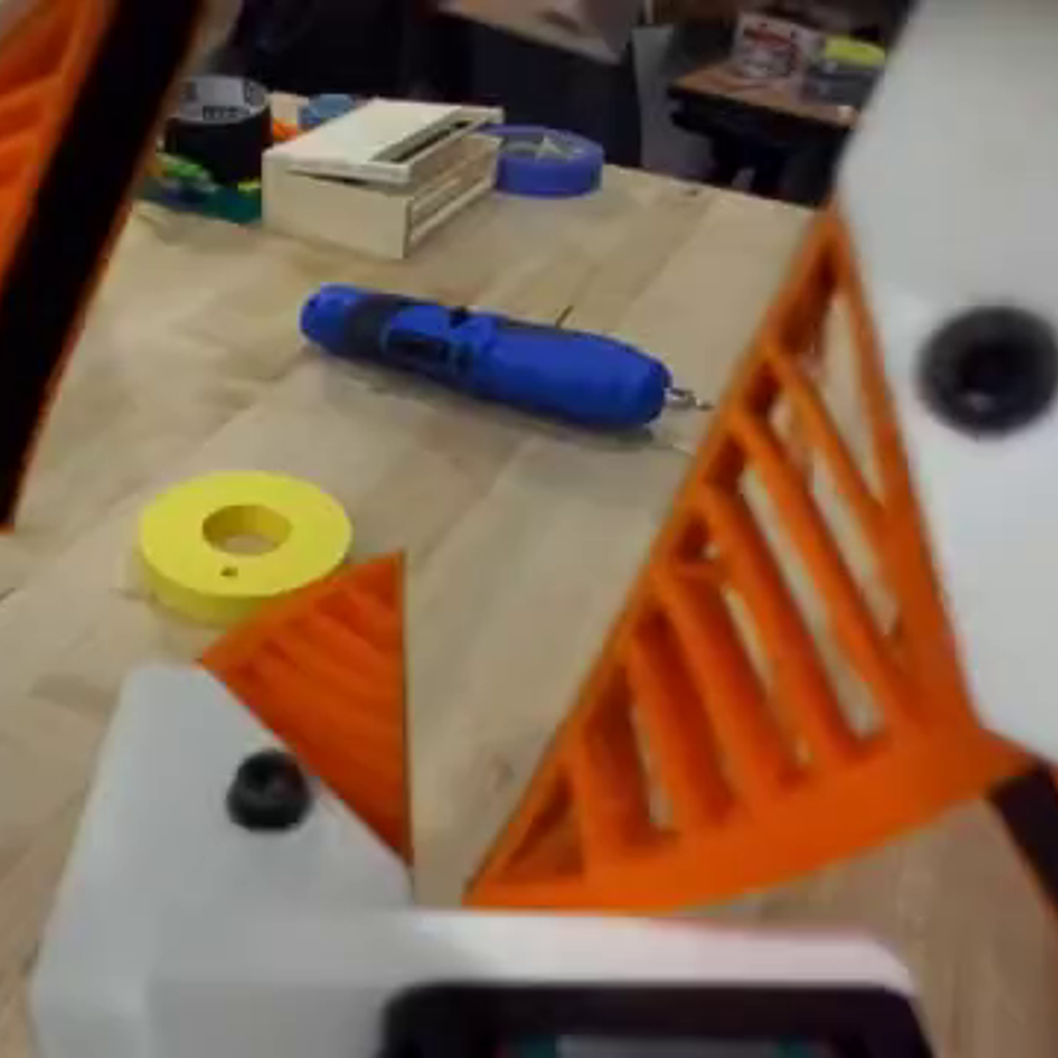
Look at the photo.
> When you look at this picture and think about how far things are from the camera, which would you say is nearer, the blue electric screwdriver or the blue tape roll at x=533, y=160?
The blue electric screwdriver is in front.
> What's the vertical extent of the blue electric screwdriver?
I'd say 3.9 cm.
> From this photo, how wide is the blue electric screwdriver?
Looks like 4.3 cm.
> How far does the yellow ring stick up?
Its top is 1.6 cm up.
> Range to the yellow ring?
Its depth is about 43.7 cm.
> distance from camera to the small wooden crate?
I'd say 72.0 cm.
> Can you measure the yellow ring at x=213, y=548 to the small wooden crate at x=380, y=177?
They're about 38.1 cm apart.
